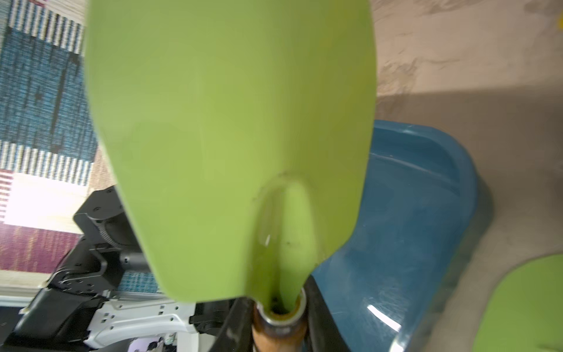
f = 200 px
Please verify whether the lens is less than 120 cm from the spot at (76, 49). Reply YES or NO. YES.
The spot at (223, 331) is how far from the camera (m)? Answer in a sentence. The spot at (223, 331) sits 0.062 m from the camera.
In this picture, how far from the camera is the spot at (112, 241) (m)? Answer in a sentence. The spot at (112, 241) appears at a camera distance of 0.238 m.
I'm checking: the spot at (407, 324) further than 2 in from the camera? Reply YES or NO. YES.
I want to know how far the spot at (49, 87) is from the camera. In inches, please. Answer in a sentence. The estimated depth of the spot at (49, 87) from the camera is 20.3 in.
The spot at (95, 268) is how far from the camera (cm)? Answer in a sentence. Seen from the camera, the spot at (95, 268) lies at a depth of 25.7 cm.
